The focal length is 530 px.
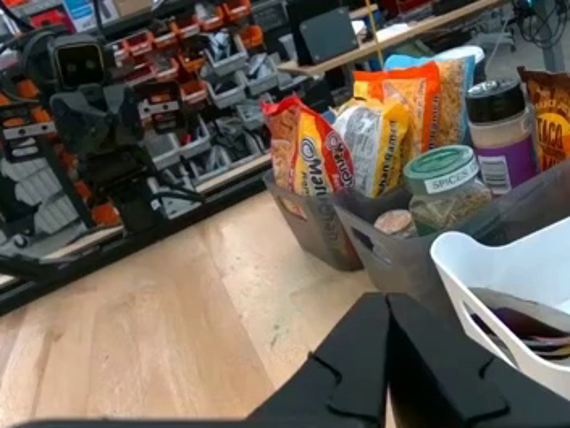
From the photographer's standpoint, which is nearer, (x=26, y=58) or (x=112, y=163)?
(x=26, y=58)

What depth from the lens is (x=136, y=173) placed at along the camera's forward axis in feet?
2.379

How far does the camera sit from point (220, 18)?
323.2 centimetres

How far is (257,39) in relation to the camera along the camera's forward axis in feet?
10.802

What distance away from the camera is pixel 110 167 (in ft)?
2.312

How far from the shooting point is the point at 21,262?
75.1 centimetres

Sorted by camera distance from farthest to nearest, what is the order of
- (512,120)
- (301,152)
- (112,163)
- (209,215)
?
(209,215) > (112,163) > (301,152) > (512,120)

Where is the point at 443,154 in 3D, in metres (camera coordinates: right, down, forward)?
(0.117, -0.044, 0.374)

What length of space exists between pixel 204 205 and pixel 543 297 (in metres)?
0.549

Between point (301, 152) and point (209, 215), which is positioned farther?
point (209, 215)

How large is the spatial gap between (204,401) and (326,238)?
17.4 cm

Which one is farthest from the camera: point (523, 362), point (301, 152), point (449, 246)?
point (301, 152)

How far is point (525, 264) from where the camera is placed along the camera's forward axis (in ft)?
1.079

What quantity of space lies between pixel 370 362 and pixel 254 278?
492mm

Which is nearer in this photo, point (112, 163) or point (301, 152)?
point (301, 152)

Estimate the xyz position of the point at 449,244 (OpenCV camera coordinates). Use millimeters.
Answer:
(103, 19, 317)

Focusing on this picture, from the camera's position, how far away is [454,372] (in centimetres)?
6.7

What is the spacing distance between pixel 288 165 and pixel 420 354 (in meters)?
0.428

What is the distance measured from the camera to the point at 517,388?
0.203 feet

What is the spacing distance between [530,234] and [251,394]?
9.10 inches

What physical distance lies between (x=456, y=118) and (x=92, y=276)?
538 mm

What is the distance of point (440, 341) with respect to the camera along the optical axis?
77 mm

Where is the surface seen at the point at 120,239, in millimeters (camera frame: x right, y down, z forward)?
(-239, 38, 786)
